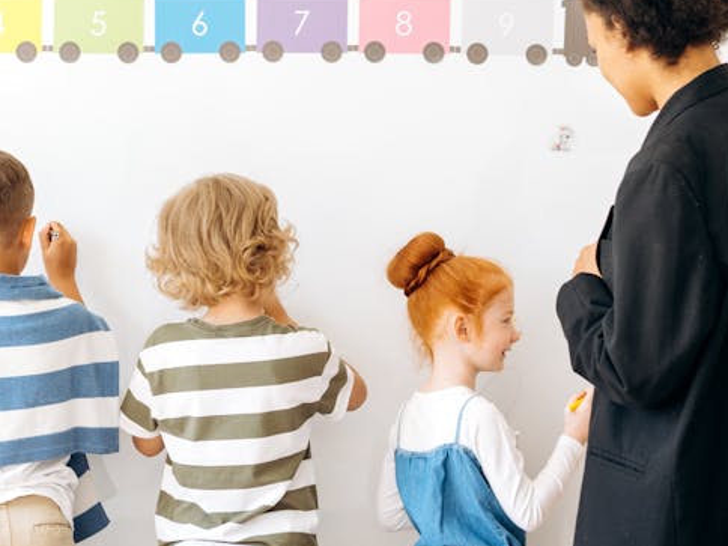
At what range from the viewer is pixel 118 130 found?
2.52m

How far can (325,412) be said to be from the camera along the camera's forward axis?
89.0 inches

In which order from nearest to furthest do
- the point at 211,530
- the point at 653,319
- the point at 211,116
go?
1. the point at 653,319
2. the point at 211,530
3. the point at 211,116

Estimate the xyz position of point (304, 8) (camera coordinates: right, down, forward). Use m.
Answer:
(-0.10, -0.46, 2.51)

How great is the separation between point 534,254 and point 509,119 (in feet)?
0.79

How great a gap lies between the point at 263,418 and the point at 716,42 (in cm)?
88

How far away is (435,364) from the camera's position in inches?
91.7

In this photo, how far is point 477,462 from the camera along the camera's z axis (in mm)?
2226

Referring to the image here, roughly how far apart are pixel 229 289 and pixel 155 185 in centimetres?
42

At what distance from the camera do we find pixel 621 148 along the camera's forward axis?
2.53 metres

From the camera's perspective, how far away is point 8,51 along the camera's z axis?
2515 millimetres

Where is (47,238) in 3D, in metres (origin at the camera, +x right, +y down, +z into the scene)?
(-0.55, -0.06, 2.49)

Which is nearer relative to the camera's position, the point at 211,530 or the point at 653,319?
the point at 653,319

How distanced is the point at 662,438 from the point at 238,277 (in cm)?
81

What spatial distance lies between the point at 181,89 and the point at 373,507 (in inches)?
32.1

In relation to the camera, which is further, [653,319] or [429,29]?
[429,29]

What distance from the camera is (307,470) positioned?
2240mm

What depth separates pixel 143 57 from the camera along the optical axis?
8.25ft

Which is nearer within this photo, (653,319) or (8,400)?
(653,319)

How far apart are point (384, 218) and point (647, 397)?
1033 mm

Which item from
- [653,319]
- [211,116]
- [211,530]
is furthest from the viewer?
[211,116]

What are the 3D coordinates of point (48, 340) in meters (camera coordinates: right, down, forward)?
(-0.48, 0.10, 2.19)

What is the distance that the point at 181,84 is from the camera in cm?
252
